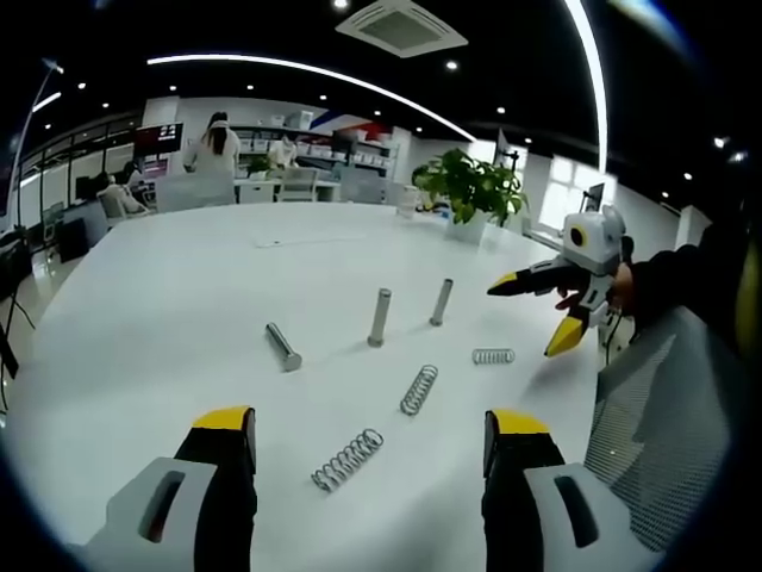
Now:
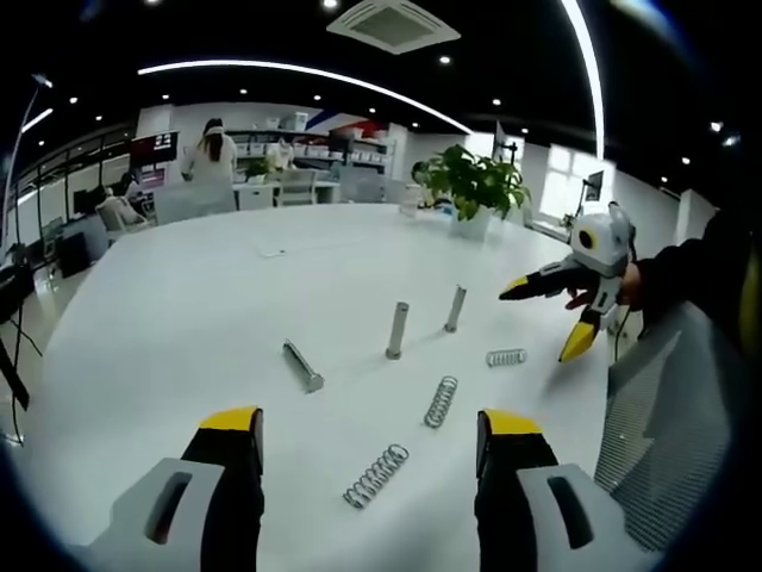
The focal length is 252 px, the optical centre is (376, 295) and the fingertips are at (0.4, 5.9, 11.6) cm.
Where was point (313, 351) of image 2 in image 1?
[296, 335]
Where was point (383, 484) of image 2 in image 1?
[355, 469]
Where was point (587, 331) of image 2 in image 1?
[575, 326]
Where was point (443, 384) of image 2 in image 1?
[422, 372]
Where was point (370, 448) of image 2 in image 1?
[346, 432]
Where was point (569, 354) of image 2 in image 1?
[556, 348]
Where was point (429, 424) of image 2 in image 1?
[405, 411]
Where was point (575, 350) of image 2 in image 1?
[562, 345]
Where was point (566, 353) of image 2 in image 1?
[552, 346]
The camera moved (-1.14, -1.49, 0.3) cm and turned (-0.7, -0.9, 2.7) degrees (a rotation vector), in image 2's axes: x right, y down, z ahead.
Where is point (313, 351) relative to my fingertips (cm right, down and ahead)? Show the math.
In image 1: (296, 335)
Lens distortion: small
Corrected for the turn = (296, 335) rotated by (0.7, 0.9, -2.7) degrees = (302, 335)
Disparity in y = 335 - 351 = -16 px
Pixels from centre = 335 - 295 = 40 px
Depth = (focal length × move down - pixels from centre × move ahead) / disparity = (252 × (-1.49) - 40 × 0.3) / (-16) = (-375.48 - 12) / (-16) = -387.48 / (-16) = 24.2 cm
Right of the camera ≈ -6.3 cm
Down from the camera ≈ 5.6 cm
From the fingertips = (right, down, depth) - fingertips = (-6.3, 5.6, 24.2) - (0.4, 5.9, 11.6) = (-6.7, -0.3, 12.6) cm
Between the fingers? no
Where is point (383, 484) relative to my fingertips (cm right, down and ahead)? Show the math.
In image 1: (355, 469)
Lens distortion: too large to triangulate
Estimated depth ≈ 13.0 cm
Right of the camera ≈ 0.5 cm
Down from the camera ≈ 12.3 cm
From the fingertips = (right, down, depth) - fingertips = (0.5, 12.3, 13.0) - (0.4, 5.9, 11.6) = (0.1, 6.4, 1.4) cm
Between the fingers? no
